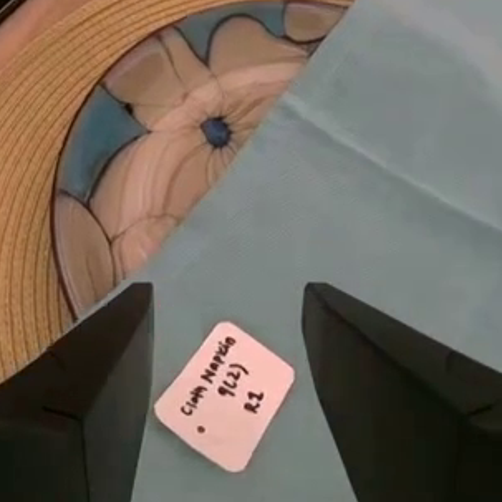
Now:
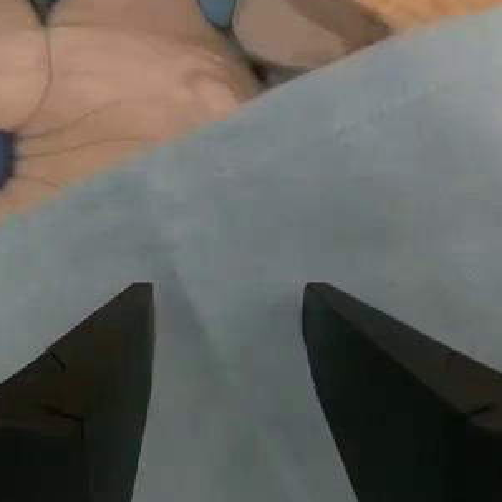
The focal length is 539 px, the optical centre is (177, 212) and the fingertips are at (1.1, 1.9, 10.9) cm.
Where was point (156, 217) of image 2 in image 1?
[307, 118]
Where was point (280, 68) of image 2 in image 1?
[314, 41]
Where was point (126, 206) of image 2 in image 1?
[292, 119]
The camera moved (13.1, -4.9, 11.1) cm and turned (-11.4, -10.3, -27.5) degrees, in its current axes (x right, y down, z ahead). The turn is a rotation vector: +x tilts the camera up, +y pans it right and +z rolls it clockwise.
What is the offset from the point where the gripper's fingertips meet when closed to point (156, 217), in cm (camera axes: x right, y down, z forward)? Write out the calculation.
Match in image 1: (307, 118)
Lens distortion: small
Without the rotation = (307, 118) rotated by (11.4, 10.3, 27.5) degrees = (481, 101)
Parallax in x = 481 - 156 = 325 px
Pixels from centre = 481 - 177 = 304 px
Depth = (focal length * move right - pixels from centre * move ahead) / parallax = (539 * 13.1 - 304 * 11.1) / 325 = (7060.9 - 3374.4) / 325 = 3686.5 / 325 = 11.3 cm
Right of the camera = (x - centre x) * depth / focal length = (156 - 177) * 11.3 / 539 = -0.4 cm
Down from the camera = (y - centre y) * depth / focal length = (217 - 212) * 11.3 / 539 = 0.1 cm
Offset = (right, down, depth) - fingertips = (-0.4, 0.1, 11.3) - (1.1, 1.9, 10.9) = (-1.5, -1.8, 0.4) cm
Between the fingers? maybe
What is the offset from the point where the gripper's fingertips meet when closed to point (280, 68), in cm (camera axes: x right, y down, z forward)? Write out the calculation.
Match in image 1: (314, 41)
Lens distortion: small
Without the rotation = (314, 41) rotated by (11.4, 10.3, 27.5) degrees = (539, 23)
Parallax in x = 539 - 280 = 259 px
Pixels from centre = 539 - 177 = 362 px
Depth = (focal length * move right - pixels from centre * move ahead) / parallax = (539 * 13.1 - 362 * 11.1) / 259 = (7060.9 - 4018.2) / 259 = 3042.7 / 259 = 11.7 cm
Right of the camera = (x - centre x) * depth / focal length = (280 - 177) * 11.7 / 539 = 2.2 cm
Down from the camera = (y - centre y) * depth / focal length = (68 - 212) * 11.7 / 539 = -3.1 cm
Offset = (right, down, depth) - fingertips = (2.2, -3.1, 11.7) - (1.1, 1.9, 10.9) = (1.1, -5.0, 0.8) cm
Between the fingers? no
